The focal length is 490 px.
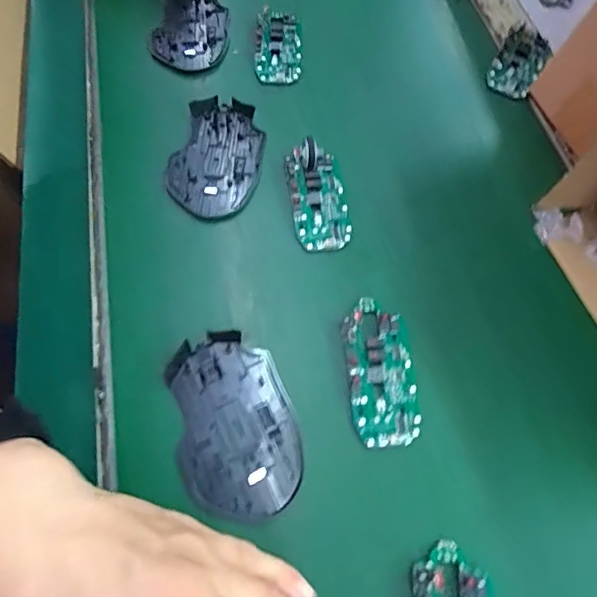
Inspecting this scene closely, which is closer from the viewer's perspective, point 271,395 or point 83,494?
point 83,494

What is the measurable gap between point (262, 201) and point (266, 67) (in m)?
0.147

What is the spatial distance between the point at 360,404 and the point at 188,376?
0.117m

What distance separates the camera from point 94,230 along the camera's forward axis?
368mm

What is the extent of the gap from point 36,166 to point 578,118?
45.0cm

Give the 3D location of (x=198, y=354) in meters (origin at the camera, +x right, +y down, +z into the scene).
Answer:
(-0.069, 0.037, 0.339)

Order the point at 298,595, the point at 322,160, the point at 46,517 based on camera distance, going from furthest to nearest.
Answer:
1. the point at 322,160
2. the point at 298,595
3. the point at 46,517

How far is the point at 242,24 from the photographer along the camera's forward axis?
1.482ft

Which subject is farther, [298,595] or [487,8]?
[487,8]

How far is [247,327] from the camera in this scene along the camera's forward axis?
0.359 meters

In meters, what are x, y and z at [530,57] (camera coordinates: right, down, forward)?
(0.226, -0.236, 0.462)

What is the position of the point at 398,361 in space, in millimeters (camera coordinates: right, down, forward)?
(69, 42, 353)

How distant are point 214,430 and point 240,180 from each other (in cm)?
19.7

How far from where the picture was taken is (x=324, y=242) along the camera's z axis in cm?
37.9

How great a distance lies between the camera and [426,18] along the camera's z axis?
0.522 m

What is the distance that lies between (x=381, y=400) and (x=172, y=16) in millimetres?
397

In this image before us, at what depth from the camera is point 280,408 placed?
336mm

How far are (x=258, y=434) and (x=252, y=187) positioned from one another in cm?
19.2

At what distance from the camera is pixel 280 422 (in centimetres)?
33.3

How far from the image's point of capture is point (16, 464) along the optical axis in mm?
212

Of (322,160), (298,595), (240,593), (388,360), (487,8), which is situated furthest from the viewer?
(487,8)

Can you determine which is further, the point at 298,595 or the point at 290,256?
the point at 290,256

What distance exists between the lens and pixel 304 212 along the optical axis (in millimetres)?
388
